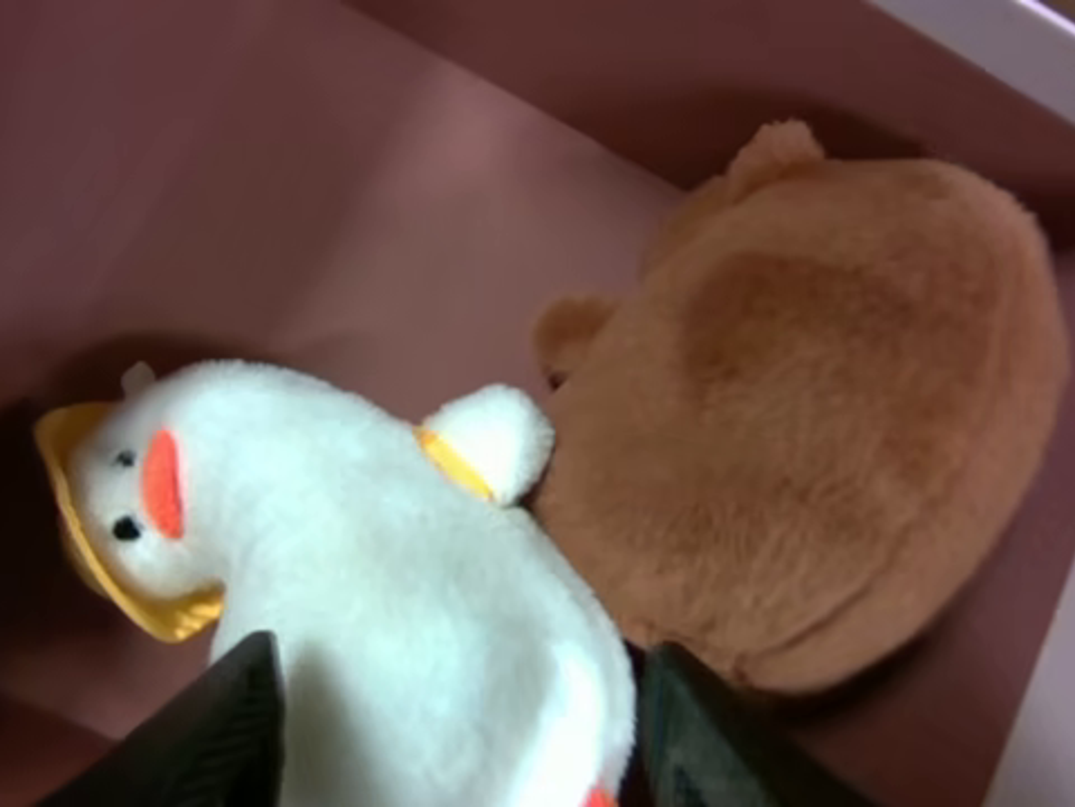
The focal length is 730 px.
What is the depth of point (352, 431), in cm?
13.5
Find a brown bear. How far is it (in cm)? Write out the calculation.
Position in the image: (843, 404)
Edge pixels: (597, 585), (1033, 217)
Size in the image = sqrt((1033 - 597)**2 + (585 - 217)**2) = 571 px
Actual size ~ 9.4 cm
Distance = focal length * actual size / size in the image = 730 * 9.4 / 571 = 12.0 cm
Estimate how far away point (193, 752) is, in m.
0.063
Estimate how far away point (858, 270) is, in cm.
11.6
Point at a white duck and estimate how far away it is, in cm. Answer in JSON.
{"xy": [372, 559], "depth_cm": 11.7}
